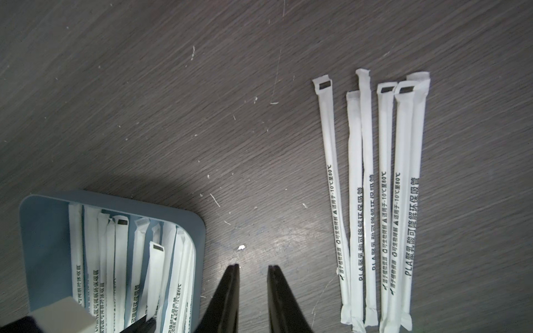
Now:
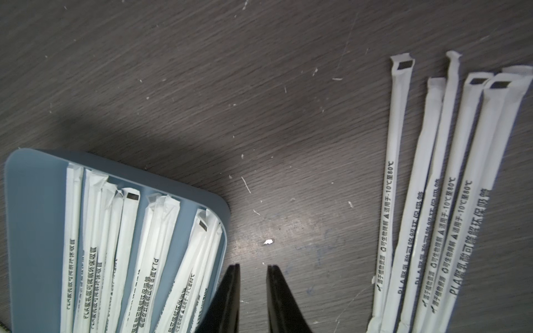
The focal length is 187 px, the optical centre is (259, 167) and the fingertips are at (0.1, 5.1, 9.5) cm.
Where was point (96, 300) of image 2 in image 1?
[103, 318]
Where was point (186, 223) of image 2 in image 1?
[169, 239]
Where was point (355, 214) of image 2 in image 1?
[311, 214]
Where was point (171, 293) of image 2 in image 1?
[163, 303]
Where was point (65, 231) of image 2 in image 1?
[72, 258]
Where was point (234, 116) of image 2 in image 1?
[197, 144]
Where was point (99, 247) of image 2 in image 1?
[100, 269]
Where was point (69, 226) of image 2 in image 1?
[74, 254]
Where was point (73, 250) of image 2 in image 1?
[80, 274]
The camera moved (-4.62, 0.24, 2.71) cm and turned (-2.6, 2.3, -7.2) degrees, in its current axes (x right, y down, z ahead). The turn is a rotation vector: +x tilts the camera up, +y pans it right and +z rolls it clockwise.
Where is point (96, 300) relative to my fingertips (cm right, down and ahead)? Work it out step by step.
Same point in image 1: (103, 318)
Lens distortion: small
Without the rotation = (103, 318) rotated by (2.6, -2.3, 7.2) degrees = (78, 289)
Disparity in x = 78 - 96 = -18 px
Pixels from centre = 78 - 259 = -181 px
Depth = (focal length * move right - pixels from centre * move ahead) / disparity = (187 * (-4.62) - (-181) * 2.71) / (-18) = (-863.94 - (-490.51)) / (-18) = -373.43 / (-18) = 20.7 cm
Right of the camera: about -18.1 cm
Down from the camera: about 13.9 cm
From the fingertips = (right, down, depth) - fingertips = (-18.1, 13.9, 20.7) - (0.1, 5.1, 9.5) = (-18.2, 8.8, 11.2) cm
Would closing now pinch that exact spot? no
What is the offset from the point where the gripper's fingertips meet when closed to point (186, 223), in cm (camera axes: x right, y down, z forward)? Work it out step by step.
Same point in image 1: (169, 239)
Lens distortion: small
Without the rotation = (169, 239) rotated by (2.6, -2.3, 7.2) degrees = (153, 219)
Disparity in x = 153 - 186 = -33 px
Pixels from centre = 153 - 259 = -106 px
Depth = (focal length * move right - pixels from centre * move ahead) / disparity = (187 * (-4.62) - (-106) * 2.71) / (-33) = (-863.94 - (-287.26)) / (-33) = -576.68 / (-33) = 17.5 cm
Right of the camera: about -6.8 cm
Down from the camera: about 4.9 cm
From the fingertips = (right, down, depth) - fingertips = (-6.8, 4.9, 17.5) - (0.1, 5.1, 9.5) = (-6.9, -0.2, 8.0) cm
Would closing now pinch that exact spot? no
